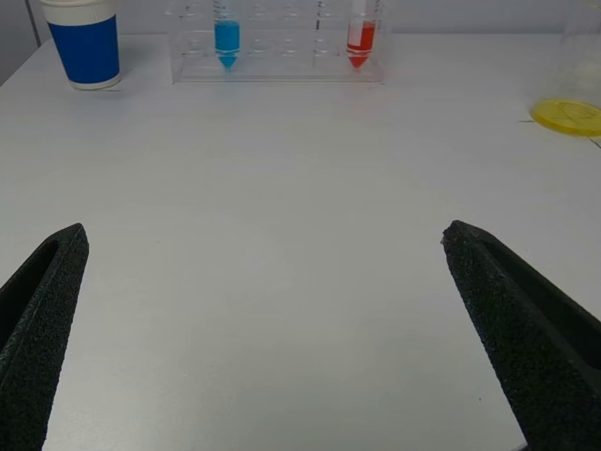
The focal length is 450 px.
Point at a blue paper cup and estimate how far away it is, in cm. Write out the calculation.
Pixel: (85, 41)
Edge pixels: (55, 45), (118, 41)
Span in the image = √((118 - 55)² + (45 - 41)²) = 63 px
True span ≈ 6.6 cm
Depth = focal length × true span / span in the image = 450 × 6.6 / 63 = 47.1 cm
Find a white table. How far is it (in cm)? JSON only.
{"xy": [240, 281], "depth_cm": 29.1}
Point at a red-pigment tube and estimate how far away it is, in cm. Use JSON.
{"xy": [361, 41], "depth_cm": 50.0}
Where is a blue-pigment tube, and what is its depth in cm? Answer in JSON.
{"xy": [227, 41], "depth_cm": 51.0}
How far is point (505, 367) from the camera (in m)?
0.092
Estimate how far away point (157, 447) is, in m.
0.212
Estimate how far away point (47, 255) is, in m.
0.103
